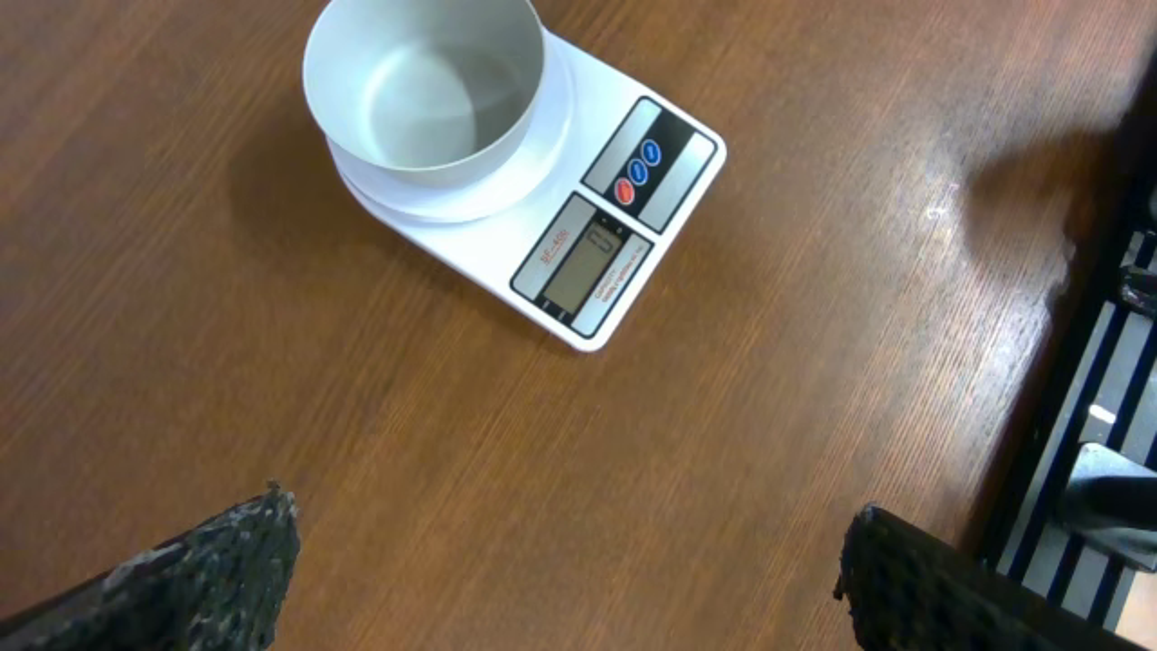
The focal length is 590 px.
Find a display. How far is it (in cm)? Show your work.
Location: (597, 250)
Edge pixels: (557, 305), (608, 230)
Size in pixels = √((608 - 557)² + (305 - 230)²) = 91 px
Actual size ≈ 5.2 cm
Depth = focal length × actual size / size in pixels = 590 × 5.2 / 91 = 33.7 cm
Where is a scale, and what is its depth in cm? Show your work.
Location: (555, 232)
Edge pixels: (453, 266), (590, 56)
Size in pixels = √((590 - 453)² + (266 - 56)²) = 251 px
Actual size ≈ 15.3 cm
Depth = focal length × actual size / size in pixels = 590 × 15.3 / 251 = 36.0 cm
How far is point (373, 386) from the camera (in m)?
0.34
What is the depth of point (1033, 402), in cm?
32.6
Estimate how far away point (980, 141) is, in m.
0.36
